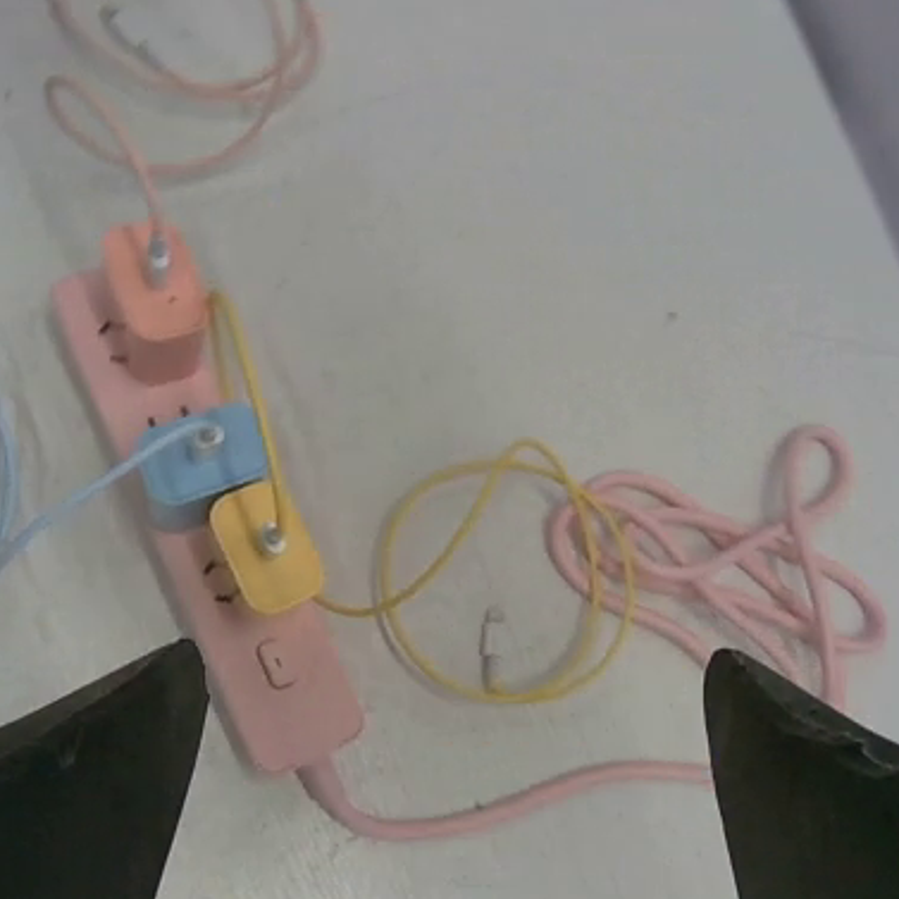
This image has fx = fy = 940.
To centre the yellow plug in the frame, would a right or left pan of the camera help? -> Left
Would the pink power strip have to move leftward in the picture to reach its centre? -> No
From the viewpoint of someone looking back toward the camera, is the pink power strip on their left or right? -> Right
